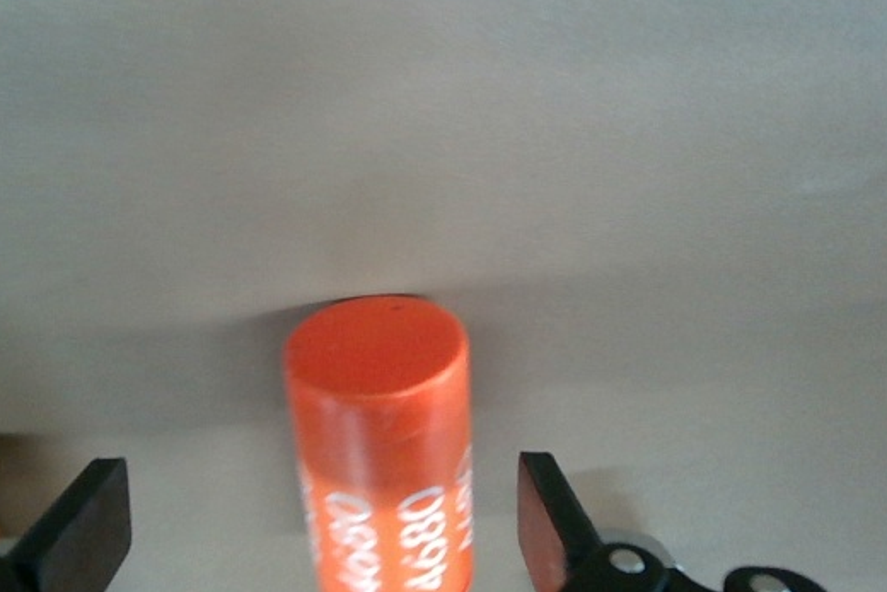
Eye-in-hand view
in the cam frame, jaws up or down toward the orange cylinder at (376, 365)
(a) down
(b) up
(b) up
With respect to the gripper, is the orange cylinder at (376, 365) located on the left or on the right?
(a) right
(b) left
(a) right
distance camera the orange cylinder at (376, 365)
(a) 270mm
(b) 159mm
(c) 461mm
(b) 159mm
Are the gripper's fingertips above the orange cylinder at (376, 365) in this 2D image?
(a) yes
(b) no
(b) no
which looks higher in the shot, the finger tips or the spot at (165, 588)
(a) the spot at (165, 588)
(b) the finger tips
(b) the finger tips
